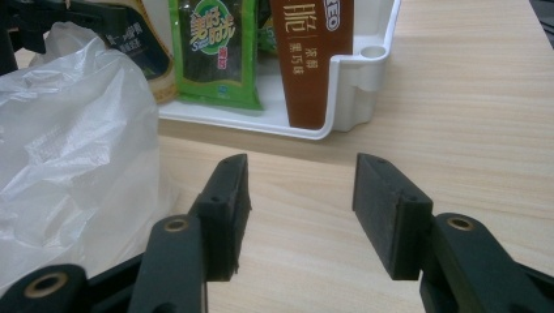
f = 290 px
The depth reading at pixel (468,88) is 26.1 centimetres.
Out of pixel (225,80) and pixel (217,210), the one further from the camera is pixel (225,80).
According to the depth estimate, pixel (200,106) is 30.9 centimetres from the camera.
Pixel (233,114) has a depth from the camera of 29.0 centimetres.
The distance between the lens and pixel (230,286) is 18.3 centimetres.
